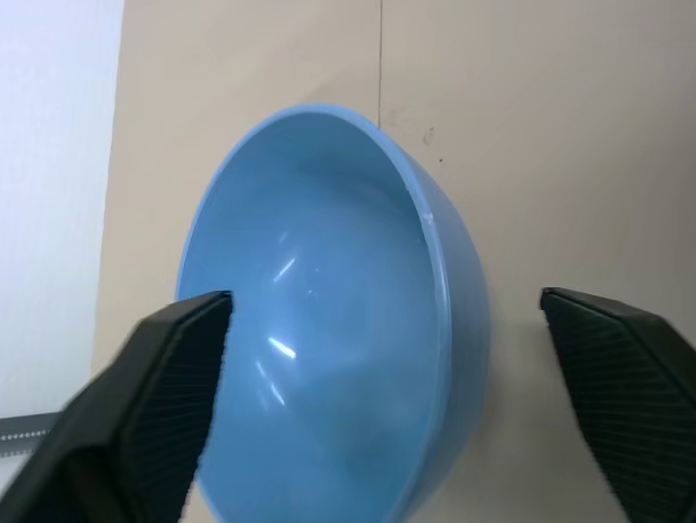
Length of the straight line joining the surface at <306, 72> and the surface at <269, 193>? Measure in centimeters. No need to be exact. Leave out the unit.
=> 9
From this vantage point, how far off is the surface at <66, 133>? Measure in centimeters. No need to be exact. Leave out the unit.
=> 49
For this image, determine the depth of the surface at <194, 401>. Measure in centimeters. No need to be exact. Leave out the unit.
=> 8
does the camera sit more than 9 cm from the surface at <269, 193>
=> Yes
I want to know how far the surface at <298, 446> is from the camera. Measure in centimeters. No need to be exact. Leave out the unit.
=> 17
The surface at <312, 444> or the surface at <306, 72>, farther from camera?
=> surface at <306, 72>
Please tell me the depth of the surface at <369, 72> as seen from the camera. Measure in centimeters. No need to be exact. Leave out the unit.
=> 20
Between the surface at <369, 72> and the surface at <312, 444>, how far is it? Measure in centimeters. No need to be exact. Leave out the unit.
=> 16
